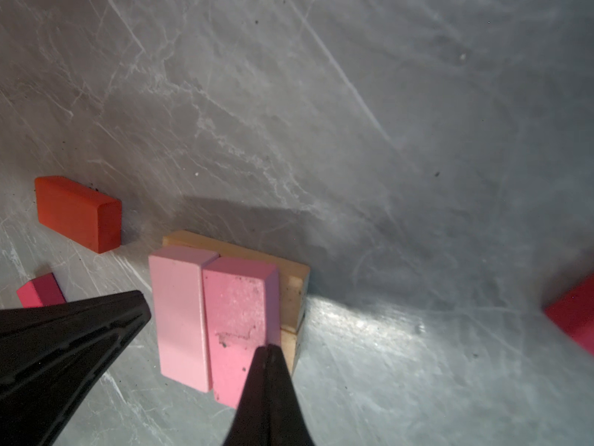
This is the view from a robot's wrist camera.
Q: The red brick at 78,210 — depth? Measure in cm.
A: It's roughly 13.4 cm from the lens.
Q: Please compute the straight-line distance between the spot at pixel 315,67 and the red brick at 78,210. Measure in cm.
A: Straight line: 15.1 cm.
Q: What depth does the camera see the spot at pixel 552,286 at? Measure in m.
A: The depth is 0.095 m.
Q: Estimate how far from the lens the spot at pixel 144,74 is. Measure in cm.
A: 12.0 cm.
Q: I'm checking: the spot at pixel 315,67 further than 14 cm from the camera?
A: no
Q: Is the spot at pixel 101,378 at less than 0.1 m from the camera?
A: no
